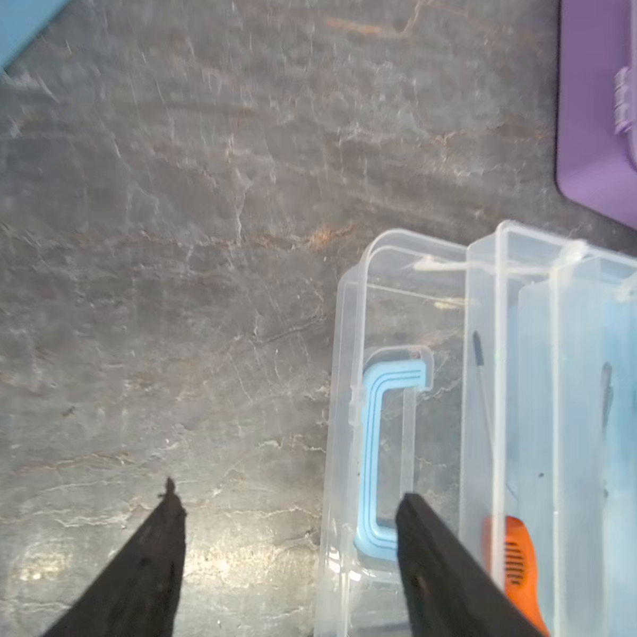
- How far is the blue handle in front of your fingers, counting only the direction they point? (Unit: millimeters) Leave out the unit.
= 160
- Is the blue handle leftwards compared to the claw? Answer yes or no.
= No
